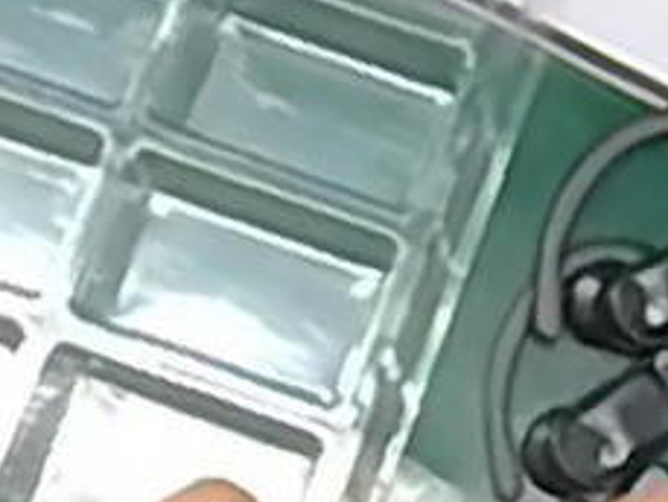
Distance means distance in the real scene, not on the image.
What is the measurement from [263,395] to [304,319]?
0.023 meters

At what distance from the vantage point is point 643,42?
39.8cm

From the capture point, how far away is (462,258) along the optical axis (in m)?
0.388

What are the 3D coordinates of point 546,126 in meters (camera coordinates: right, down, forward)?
(0.041, -0.024, 0.393)

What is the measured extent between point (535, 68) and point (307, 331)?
67 mm

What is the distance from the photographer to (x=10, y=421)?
1.205 ft

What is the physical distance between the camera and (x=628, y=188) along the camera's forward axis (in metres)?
0.389

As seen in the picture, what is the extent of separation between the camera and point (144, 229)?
0.391 meters

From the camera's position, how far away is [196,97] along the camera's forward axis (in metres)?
0.397

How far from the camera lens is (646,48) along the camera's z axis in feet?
1.307

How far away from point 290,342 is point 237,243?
0.073 ft

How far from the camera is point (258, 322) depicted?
15.19 inches

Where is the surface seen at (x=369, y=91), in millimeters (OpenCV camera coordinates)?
(7, -31, 402)

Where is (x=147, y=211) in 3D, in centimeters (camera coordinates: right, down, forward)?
(-3.5, -0.7, 39.2)

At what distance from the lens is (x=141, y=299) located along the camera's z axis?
392 mm
